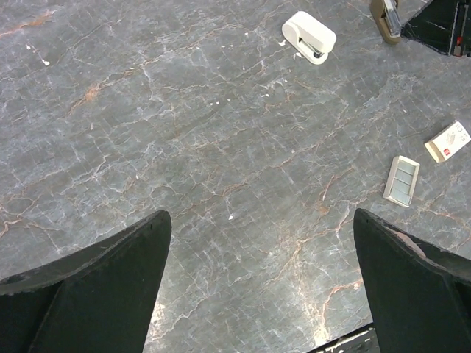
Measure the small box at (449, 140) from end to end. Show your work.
Actual size ≈ 5.5 cm
Edges: (431, 154), (464, 130)
Size in pixels = √((464 − 431)² + (154 − 130)²) = 41 px
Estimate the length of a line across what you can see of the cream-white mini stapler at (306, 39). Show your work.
Actual size ≈ 4.1 cm
Edges: (297, 49), (321, 24)
Size in pixels = √((321 − 297)² + (49 − 24)²) = 35 px
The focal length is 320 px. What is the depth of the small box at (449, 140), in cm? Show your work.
Depth = focal length × actual size ÷ size in pixels = 320 × 5.5 ÷ 41 = 42.9 cm
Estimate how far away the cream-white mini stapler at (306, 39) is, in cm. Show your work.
Depth = focal length × actual size ÷ size in pixels = 320 × 4.1 ÷ 35 = 37.5 cm
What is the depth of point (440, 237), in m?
0.392
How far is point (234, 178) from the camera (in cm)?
35.3
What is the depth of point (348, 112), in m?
0.400
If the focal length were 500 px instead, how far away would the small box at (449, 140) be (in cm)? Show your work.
Depth = focal length × actual size ÷ size in pixels = 500 × 5.5 ÷ 41 = 67.1 cm
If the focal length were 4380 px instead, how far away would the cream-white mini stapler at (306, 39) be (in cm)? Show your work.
Depth = focal length × actual size ÷ size in pixels = 4380 × 4.1 ÷ 35 = 513.1 cm
